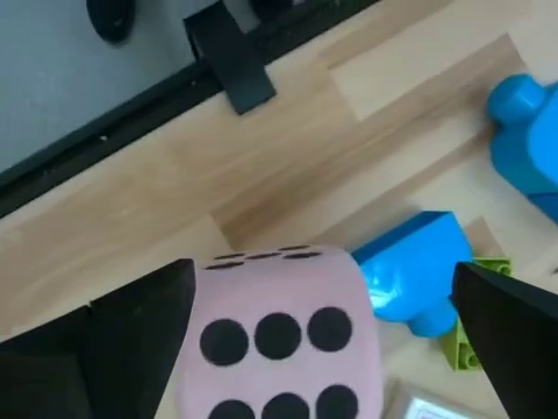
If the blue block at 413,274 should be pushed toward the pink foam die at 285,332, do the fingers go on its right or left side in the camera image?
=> right
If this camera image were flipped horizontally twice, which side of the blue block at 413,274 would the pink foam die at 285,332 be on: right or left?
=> left
